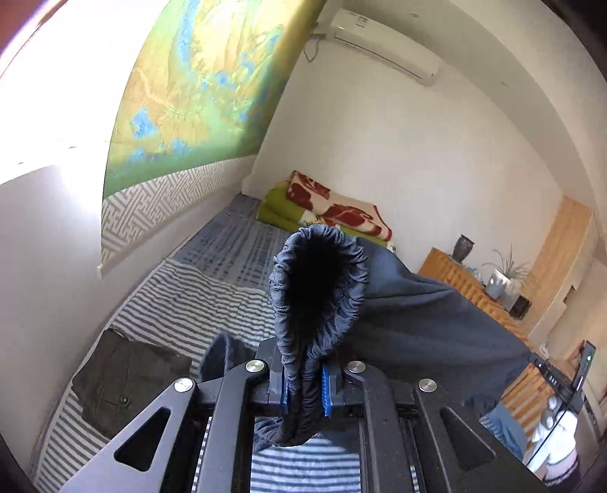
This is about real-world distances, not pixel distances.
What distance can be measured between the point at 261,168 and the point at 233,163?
562mm

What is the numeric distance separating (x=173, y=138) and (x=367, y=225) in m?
1.133

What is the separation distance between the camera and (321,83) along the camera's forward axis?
1.269 meters

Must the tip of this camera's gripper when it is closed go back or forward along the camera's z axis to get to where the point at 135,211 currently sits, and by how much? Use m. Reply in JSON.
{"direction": "forward", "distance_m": 0.249}

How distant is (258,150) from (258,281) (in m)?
1.042

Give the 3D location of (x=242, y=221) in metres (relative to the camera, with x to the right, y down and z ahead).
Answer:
(-0.315, -0.185, 1.178)

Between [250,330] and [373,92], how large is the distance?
5.370 ft

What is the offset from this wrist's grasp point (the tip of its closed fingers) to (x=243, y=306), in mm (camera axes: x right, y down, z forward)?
(-173, 108, 517)

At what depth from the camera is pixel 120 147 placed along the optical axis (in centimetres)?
25.2

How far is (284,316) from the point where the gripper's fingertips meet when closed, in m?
0.060

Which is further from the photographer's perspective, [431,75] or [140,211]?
[431,75]

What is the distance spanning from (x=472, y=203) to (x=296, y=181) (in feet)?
5.015

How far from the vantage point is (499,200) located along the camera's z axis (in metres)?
1.573

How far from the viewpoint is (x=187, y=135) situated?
463mm

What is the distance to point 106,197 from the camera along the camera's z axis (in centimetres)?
27.0

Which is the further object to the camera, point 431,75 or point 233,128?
point 431,75

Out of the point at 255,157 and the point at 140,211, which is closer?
the point at 140,211

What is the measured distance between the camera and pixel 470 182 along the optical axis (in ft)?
5.039

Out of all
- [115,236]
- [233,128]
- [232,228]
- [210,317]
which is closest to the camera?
[115,236]

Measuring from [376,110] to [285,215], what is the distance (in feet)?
3.272

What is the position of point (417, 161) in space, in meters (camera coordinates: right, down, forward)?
(0.843, -0.713, 1.503)

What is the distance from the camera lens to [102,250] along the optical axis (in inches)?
11.92

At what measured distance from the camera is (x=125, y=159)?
278mm

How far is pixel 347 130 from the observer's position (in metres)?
1.428

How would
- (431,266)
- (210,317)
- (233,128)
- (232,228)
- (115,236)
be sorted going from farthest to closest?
(431,266) → (232,228) → (233,128) → (210,317) → (115,236)

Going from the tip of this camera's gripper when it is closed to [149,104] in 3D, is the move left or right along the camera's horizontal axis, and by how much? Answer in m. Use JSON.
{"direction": "left", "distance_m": 0.253}

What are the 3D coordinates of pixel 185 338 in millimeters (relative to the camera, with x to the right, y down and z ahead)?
(-272, 188, 470)
